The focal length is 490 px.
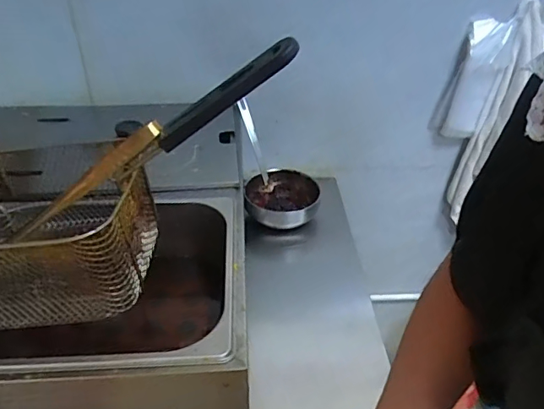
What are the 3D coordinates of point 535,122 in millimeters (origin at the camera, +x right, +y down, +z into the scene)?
(143, -44, 262)

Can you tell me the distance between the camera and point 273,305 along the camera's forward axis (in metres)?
1.173

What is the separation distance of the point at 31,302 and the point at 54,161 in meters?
0.178

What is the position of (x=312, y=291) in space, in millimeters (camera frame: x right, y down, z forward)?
(98, 207, 1169)

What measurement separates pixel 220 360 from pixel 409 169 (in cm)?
70.4

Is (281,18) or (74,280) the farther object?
(281,18)

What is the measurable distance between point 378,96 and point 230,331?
620mm

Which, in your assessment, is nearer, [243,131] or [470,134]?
[243,131]

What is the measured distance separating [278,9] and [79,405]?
2.412ft

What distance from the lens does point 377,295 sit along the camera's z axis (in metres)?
1.193

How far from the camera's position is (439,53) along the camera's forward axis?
0.890 metres

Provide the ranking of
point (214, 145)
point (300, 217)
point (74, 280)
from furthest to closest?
point (300, 217) > point (214, 145) > point (74, 280)

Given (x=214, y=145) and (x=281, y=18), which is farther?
(x=281, y=18)

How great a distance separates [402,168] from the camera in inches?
40.56

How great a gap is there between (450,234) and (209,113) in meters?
0.869

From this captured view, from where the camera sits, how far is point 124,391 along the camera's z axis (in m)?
0.460

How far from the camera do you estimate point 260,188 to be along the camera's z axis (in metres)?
0.915

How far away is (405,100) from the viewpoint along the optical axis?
0.945m

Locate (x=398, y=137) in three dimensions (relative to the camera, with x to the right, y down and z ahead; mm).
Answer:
(258, -137, 992)

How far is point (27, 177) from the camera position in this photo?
26.85 inches

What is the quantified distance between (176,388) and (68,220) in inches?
10.07

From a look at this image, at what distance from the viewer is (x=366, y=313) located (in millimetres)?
1251

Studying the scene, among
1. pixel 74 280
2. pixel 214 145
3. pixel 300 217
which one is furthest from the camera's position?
pixel 300 217
